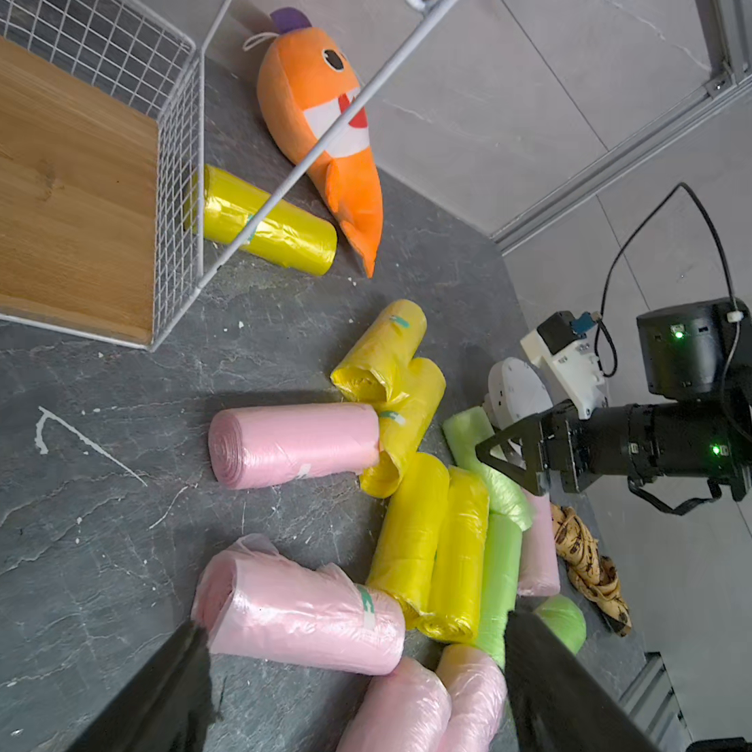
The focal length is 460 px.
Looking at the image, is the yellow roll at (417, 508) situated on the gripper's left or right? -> Right.
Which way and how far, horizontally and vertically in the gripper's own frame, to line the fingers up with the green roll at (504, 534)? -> 14.1 centimetres to the right and 23.0 centimetres down.
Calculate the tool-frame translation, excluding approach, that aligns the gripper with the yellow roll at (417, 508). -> 4.8 centimetres to the right and 16.2 centimetres down.
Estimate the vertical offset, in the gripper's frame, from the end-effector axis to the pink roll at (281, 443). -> 7.7 centimetres down.
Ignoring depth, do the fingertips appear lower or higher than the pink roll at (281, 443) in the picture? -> Lower.
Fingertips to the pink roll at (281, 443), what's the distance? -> 21.2 centimetres.
